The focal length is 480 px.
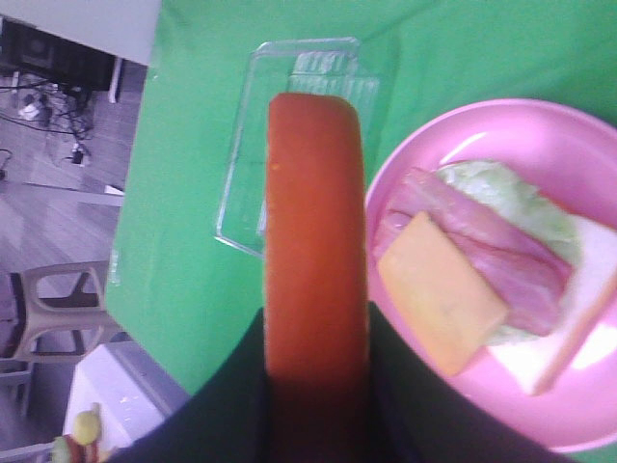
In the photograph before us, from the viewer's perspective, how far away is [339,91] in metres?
0.443

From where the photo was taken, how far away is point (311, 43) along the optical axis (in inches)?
18.05

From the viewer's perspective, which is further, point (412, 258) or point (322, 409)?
point (412, 258)

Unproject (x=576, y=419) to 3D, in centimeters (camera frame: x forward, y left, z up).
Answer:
(26.9, -14.9, -11.4)

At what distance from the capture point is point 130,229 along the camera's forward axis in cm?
70.8

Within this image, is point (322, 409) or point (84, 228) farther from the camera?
point (84, 228)

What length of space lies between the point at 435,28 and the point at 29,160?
3.500 m

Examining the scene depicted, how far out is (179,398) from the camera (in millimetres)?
1188

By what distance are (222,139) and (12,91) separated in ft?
12.190

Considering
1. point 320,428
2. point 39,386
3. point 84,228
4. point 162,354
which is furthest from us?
point 39,386

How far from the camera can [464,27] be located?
0.363m

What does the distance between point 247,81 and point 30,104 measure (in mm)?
3331

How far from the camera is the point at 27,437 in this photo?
9.334 feet

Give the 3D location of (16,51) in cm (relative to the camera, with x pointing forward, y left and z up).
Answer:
(240.3, 144.0, 80.2)

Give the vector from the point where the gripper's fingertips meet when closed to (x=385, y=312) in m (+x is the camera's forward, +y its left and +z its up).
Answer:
(0.237, -0.057, -0.041)

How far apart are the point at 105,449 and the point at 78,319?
0.986 metres

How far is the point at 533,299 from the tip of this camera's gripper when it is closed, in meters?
0.195

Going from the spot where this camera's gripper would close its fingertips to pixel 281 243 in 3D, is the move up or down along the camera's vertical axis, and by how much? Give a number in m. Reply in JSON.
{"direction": "up", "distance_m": 0.026}

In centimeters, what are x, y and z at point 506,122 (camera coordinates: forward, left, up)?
(31.5, -12.9, 5.9)

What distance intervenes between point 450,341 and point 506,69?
18.9cm

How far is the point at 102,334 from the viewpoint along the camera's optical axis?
2089 millimetres

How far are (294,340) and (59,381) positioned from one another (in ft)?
9.718

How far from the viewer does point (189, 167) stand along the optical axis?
61.3 cm

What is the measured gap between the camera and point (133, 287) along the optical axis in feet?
2.243

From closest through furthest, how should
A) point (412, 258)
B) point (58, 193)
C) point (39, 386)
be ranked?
point (412, 258), point (58, 193), point (39, 386)

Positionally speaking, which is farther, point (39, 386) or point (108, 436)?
point (39, 386)

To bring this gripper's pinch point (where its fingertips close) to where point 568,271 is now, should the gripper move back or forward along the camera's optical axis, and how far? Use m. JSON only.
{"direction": "forward", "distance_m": 0.142}
